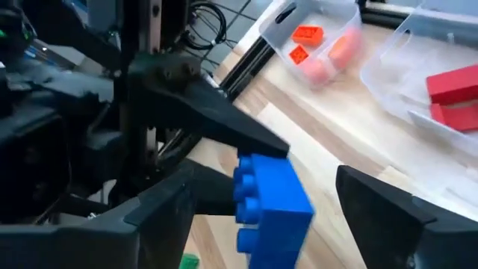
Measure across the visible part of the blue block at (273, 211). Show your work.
Actual size ~ 3.0 cm
Edges: (236, 211), (313, 211)
Size in pixels = 313 - 236 = 77 px
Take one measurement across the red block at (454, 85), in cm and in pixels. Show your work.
Actual size ~ 3.8 cm
Edges: (451, 71), (458, 102)
Size in pixels = sqrt((458 - 451)**2 + (102 - 71)**2) = 32 px
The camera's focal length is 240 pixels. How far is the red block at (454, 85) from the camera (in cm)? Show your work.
Depth = focal length * actual size / size in pixels = 240 * 3.8 / 32 = 28.5 cm
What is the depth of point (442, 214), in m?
0.063
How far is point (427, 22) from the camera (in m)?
0.343
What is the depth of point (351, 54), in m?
0.425
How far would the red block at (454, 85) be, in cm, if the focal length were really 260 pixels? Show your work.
Depth = focal length * actual size / size in pixels = 260 * 3.8 / 32 = 30.9 cm
